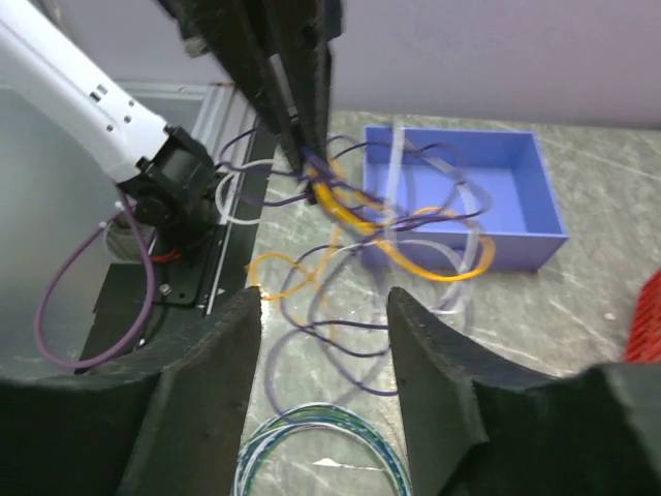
Report the depth value at pixel 579,50. Give it in cm. Roughly is fine.
57 cm
Would you say pixel 301,404 sits under 30 cm away from the camera?
no
Give me the depth of pixel 29,272. Give it in cm. Roughly is fine.
48 cm
How far back from the lens is pixel 213,265 (cm)? Roughly is fine.
50 cm
Depth of pixel 512,150 from the viewer (cm)? Roughly is fine.
55 cm
Identify the one closer to the camera: pixel 539,44 or pixel 339,448.
pixel 339,448
What distance is there between pixel 29,272 and pixel 301,404 (cm)? Roughly is fine.
37 cm
